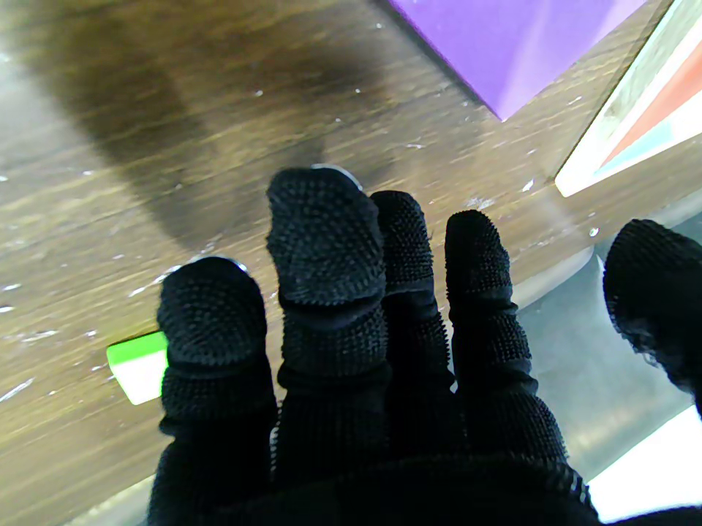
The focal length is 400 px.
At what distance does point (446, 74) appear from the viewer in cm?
10.5

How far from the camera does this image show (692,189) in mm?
495

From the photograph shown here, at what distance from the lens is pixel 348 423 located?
0.07 m

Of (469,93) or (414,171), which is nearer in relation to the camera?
(469,93)

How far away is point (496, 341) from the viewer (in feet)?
0.35

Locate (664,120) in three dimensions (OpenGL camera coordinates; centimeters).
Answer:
(15.1, 6.9, -17.7)

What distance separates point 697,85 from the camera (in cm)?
15.8

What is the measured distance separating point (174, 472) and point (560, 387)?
1.506 ft

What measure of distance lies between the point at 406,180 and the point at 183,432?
0.339 feet

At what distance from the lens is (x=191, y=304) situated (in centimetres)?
7.4

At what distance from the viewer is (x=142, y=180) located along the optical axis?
0.308 ft

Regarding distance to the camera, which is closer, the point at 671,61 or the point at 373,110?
the point at 373,110

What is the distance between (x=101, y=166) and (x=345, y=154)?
5.9cm

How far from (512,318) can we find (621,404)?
428 mm

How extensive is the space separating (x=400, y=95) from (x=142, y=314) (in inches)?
4.37

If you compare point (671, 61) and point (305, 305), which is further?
point (671, 61)

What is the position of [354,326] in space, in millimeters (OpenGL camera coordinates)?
(1, -11, -71)

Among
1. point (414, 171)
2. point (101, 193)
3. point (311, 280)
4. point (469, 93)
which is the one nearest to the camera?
point (311, 280)

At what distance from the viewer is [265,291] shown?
0.564ft

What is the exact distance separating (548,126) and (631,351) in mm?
420

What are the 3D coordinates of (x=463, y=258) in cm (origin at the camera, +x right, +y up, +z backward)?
(3.3, 0.1, -11.4)

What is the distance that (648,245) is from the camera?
0.07 m

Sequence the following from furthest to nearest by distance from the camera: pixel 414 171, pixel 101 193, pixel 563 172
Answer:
pixel 563 172 > pixel 414 171 > pixel 101 193
